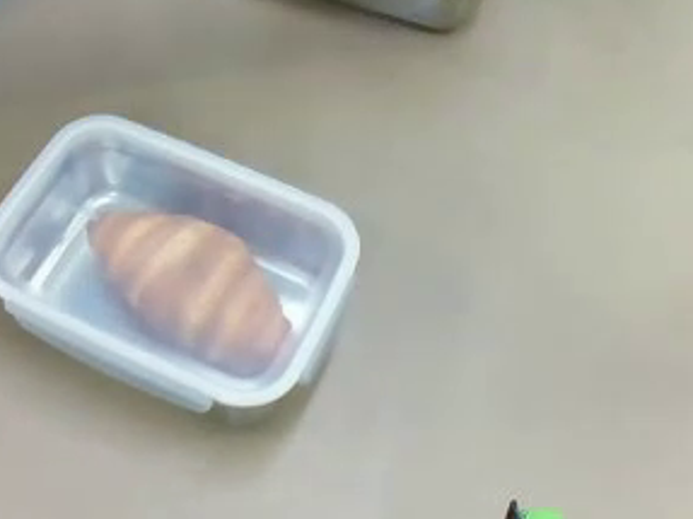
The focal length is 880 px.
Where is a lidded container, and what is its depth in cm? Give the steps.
Pixel: (167, 259)
Endpoints: (5, 197), (329, 336)
Apparent size = sqrt((329 - 5)^2 + (336 - 197)^2) = 353 px
Actual size: about 19.8 cm
Depth = focal length * actual size / apparent size = 880 * 19.8 / 353 = 49.4 cm
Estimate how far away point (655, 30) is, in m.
0.667
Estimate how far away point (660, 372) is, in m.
0.507
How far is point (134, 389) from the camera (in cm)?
49.1
